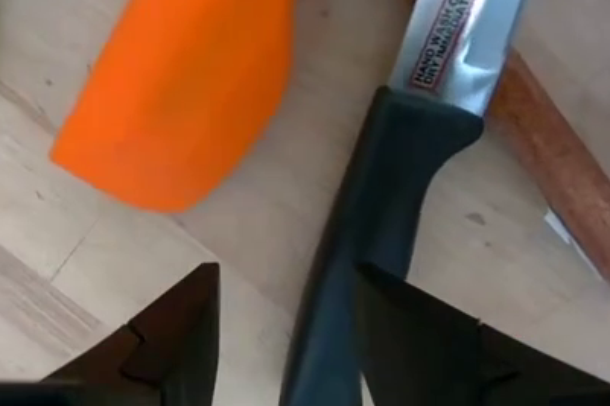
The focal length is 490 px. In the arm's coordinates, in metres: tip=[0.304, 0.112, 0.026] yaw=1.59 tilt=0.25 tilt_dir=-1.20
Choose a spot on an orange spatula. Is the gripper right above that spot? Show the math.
Orange spatula: pixel (189, 79)
Where the gripper would land: (298, 226)
Offset right in the picture ≈ -0.023 m
Offset up in the picture ≈ 0.042 m
Picture right, in the arm's axes = (cos(yaw), sin(yaw)) = (cos(1.59), sin(1.59)) = (-0.019, 1.000)
Picture up, in the arm's axes = (-sin(yaw), cos(yaw)) = (-1.000, -0.019)
Move = offset right × picture right + offset up × picture up = -0.023 × (-0.019, 1.000) + 0.042 × (-1.000, -0.019) = (-0.042, -0.024) m
New position = tip + move = (0.304, 0.112) + (-0.042, -0.024) = (0.262, 0.088) m
Distance to move = √((-0.042)² + (-0.024)²) = 0.048 m
Lined up (within 0.02 m)? 0.048 ≥ 0.02, so no
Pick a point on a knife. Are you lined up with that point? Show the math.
Knife: pixel (393, 203)
Where the gripper would land: (298, 226)
Offset right in the picture ≈ 0.022 m
Offset up in the picture ≈ 0.016 m
Picture right, in the arm's axes = (cos(yaw), sin(yaw)) = (cos(1.59), sin(1.59)) = (-0.019, 1.000)
Picture up, in the arm's axes = (-sin(yaw), cos(yaw)) = (-1.000, -0.019)
Move = offset right × picture right + offset up × picture up = 0.022 × (-0.019, 1.000) + 0.016 × (-1.000, -0.019) = (-0.016, 0.022) m
New position = tip + move = (0.304, 0.112) + (-0.016, 0.022) = (0.288, 0.134) m
Distance to move = √((-0.016)² + 0.022²) = 0.027 m
Lined up (within 0.02 m)? 0.027 ≥ 0.02, so no
